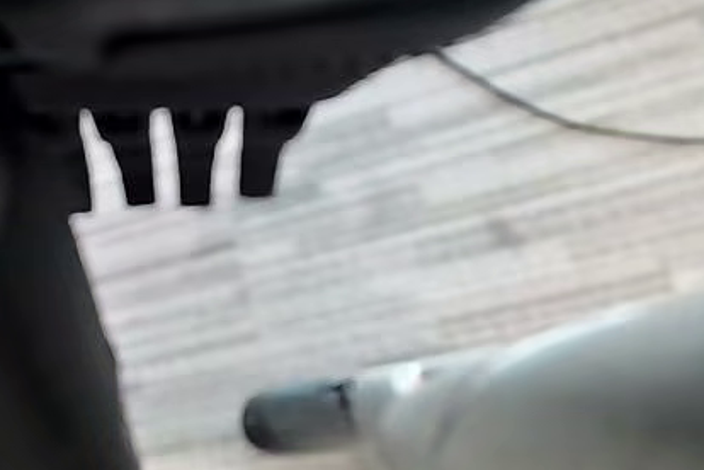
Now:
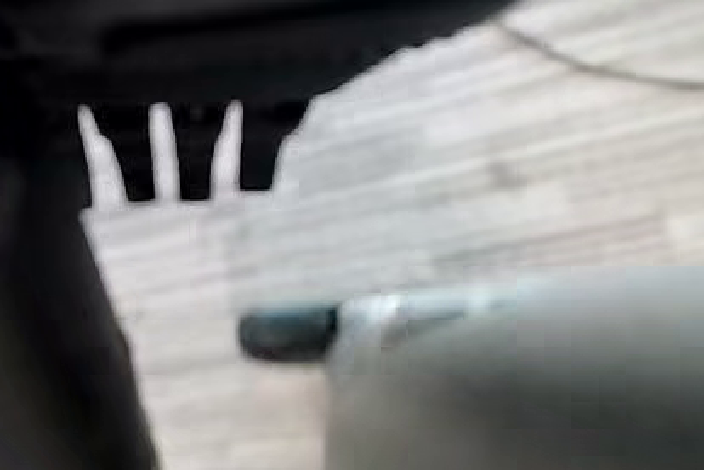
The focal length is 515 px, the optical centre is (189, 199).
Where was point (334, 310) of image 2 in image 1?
[340, 385]
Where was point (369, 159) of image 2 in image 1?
[367, 218]
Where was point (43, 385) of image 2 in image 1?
on the gripper
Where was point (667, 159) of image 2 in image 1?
[665, 214]
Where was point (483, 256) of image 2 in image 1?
[491, 317]
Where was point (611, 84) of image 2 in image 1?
[601, 141]
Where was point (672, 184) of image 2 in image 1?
[673, 240]
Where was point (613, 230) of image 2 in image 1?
[619, 288]
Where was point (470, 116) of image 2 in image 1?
[464, 174]
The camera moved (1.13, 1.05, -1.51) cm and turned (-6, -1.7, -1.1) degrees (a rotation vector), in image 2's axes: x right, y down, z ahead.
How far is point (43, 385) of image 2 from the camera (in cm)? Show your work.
Match in image 1: it moves with the camera, so can't triangulate
Depth ≈ 7.6 cm
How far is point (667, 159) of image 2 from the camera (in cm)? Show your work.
Match in image 1: (665, 214)
Lens distortion: small
Without the rotation = (665, 214) rotated by (6, 1.7, 1.1) degrees = (695, 169)
Disparity in x = 695 - 667 = 28 px
Pixels from centre = 695 - 189 = 506 px
Depth = (focal length × move right - pixels from centre × move ahead) / disparity = (515 × 1.13 - 506 × (-1.51)) / 28 = (581.95 - (-764.06)) / 28 = 1346.01 / 28 = 48.1 cm
